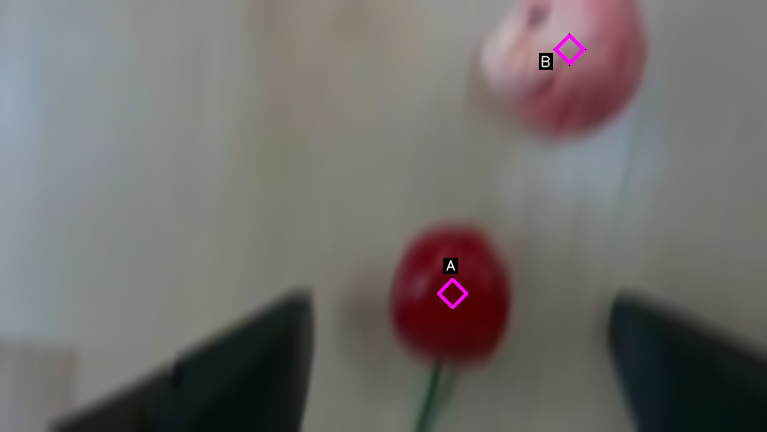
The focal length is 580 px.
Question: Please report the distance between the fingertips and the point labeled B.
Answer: 5.2 cm

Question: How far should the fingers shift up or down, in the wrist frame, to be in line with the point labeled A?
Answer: Up 1.0 cm

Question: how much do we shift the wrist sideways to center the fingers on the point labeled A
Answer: Left 0.3 cm

